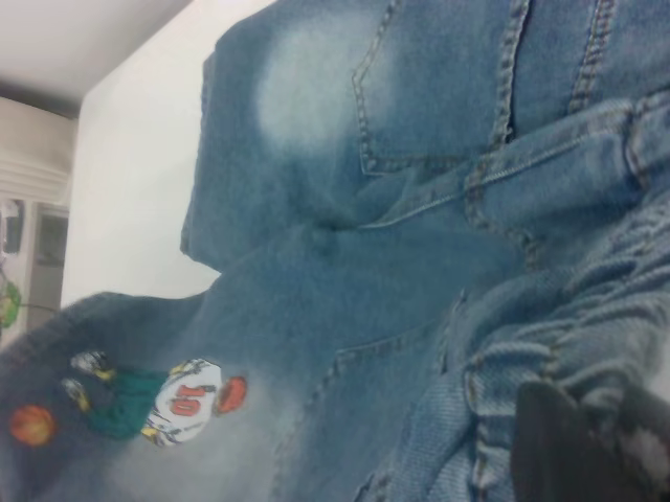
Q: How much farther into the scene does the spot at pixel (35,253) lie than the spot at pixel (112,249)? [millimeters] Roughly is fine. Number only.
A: 845
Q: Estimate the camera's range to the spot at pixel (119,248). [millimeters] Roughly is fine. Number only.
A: 769
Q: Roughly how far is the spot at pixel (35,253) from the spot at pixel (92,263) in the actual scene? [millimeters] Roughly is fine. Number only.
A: 903
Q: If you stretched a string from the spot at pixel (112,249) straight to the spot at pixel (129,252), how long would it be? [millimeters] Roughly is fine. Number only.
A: 60
